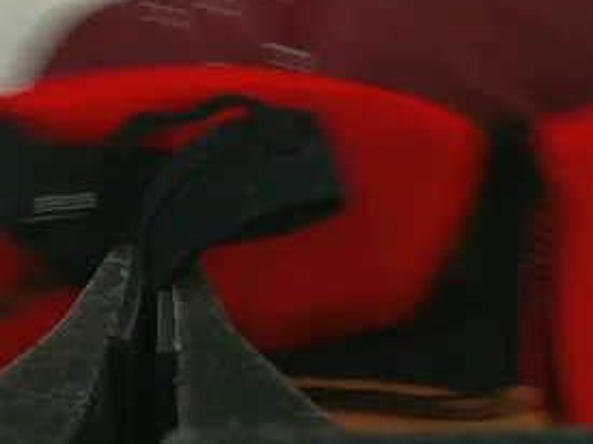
**Question:** So how far away from us is the point at 253,296 in this picture? A rough figure will do. Tell me briefly.
**Answer:** The depth is 16 cm.

**Question:** The point at 16,48 farther than the point at 20,233 by? A rough figure will do. Tell me briefly.
**Answer:** Just about 8 cm.

**Question:** Which is closer to the camera if you compare the point at 100,324 and the point at 361,145? Tell me briefly.
**Answer:** Looks like the point at 100,324.

**Question:** Depth of the point at 264,229 from the viewer? A rough figure will do. Tell me briefly.
**Answer:** Looks like 15 cm.

**Question:** Please tell me the depth of the point at 31,363 as seen from the camera. A rough figure will do. Tell me briefly.
**Answer:** Looks like 10 cm.

